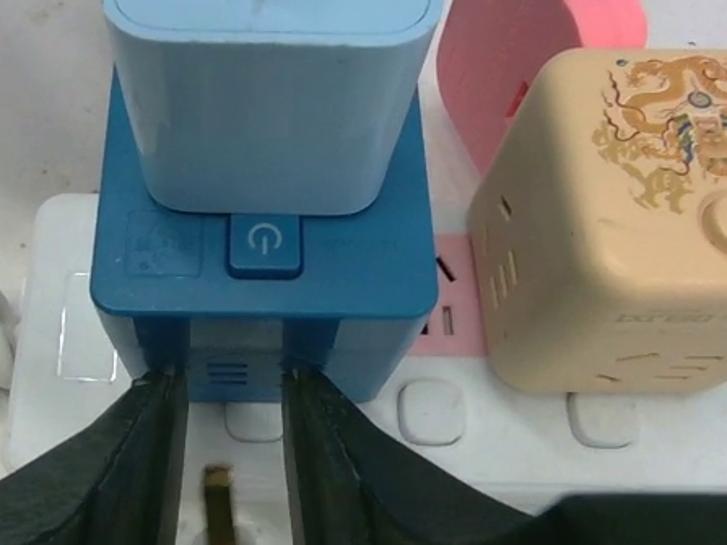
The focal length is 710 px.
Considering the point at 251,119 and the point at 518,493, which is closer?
the point at 251,119

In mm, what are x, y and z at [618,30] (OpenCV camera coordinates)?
(54, -52, 163)

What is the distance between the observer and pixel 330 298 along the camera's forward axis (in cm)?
11.8

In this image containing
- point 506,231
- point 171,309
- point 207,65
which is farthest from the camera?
point 506,231

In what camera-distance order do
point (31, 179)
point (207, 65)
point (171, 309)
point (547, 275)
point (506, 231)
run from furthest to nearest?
point (31, 179) → point (506, 231) → point (547, 275) → point (171, 309) → point (207, 65)

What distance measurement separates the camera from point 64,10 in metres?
0.243

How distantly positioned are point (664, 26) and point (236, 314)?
228 mm

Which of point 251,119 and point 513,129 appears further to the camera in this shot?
point 513,129

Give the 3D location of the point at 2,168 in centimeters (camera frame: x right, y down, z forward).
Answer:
(-11.6, -3.4, 21.4)

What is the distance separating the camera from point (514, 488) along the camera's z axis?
17.0 cm

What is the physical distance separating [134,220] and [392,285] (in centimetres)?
4.6

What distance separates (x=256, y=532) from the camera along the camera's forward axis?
178 millimetres

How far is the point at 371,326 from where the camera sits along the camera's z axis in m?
0.121

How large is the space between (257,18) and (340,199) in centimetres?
3.9

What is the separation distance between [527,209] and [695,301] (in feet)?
0.121

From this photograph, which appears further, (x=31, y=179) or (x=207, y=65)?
(x=31, y=179)

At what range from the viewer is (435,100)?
25.0 centimetres

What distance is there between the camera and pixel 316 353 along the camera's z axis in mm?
135

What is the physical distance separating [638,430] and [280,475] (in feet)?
0.283

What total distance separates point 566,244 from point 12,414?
129 millimetres

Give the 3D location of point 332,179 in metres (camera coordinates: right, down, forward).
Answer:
(-0.005, -0.015, 0.112)

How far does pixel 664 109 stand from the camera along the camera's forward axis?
0.476 feet

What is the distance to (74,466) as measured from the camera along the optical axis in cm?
8.5
